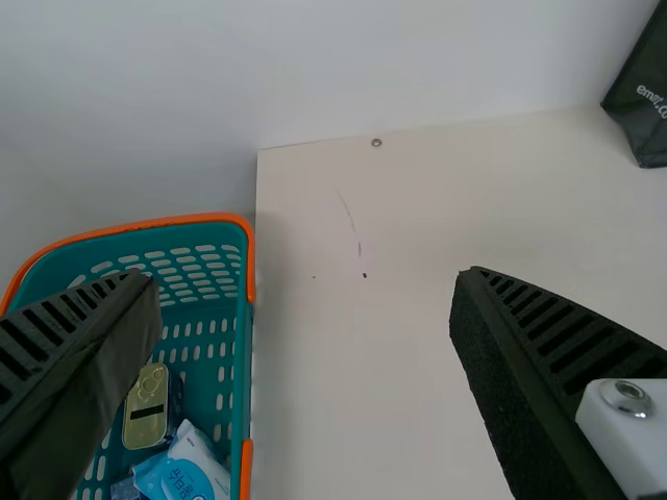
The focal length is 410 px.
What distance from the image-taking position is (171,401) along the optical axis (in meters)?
0.509

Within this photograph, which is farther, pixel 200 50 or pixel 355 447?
pixel 200 50

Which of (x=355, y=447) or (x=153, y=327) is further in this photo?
(x=355, y=447)

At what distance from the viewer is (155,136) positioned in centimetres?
55.4

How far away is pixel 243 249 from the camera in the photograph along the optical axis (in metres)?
0.425

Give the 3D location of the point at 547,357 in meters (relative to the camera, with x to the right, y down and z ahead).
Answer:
(0.042, 0.022, 0.079)

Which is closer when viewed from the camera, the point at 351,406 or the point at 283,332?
the point at 351,406

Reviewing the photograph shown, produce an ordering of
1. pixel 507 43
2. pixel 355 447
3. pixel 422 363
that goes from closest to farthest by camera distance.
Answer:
pixel 355 447 < pixel 422 363 < pixel 507 43

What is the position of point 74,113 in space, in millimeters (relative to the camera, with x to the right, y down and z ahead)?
(-331, -167, 515)

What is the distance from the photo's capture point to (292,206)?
1.722ft

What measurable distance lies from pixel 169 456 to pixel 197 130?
403 millimetres

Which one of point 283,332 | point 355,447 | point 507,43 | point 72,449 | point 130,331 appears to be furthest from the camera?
point 507,43

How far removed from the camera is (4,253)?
516 millimetres

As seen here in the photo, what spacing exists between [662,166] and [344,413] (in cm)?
47.7

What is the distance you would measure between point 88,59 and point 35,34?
0.050m

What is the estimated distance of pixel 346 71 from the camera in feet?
1.625

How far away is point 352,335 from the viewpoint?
0.427 m

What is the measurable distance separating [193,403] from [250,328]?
0.208m

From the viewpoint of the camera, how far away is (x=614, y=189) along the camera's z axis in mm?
484

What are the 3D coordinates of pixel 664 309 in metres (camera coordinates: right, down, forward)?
(0.332, 0.067, 0.404)

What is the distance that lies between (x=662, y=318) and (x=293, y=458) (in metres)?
0.385

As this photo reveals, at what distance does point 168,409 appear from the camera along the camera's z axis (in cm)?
49.5

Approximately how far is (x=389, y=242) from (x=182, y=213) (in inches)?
15.11
